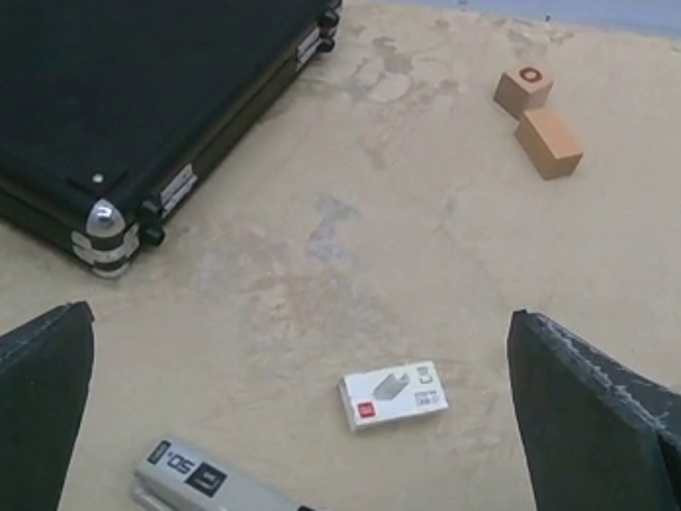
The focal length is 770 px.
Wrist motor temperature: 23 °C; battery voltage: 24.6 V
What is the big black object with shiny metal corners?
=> A hard-sided case
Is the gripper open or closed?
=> The gripper is open.
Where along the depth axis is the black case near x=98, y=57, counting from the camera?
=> around 49.7 cm
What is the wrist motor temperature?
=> The wrist motor temperature is 23 °C.
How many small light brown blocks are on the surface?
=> Two blocks
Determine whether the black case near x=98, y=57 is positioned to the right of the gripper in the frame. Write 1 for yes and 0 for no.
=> 0
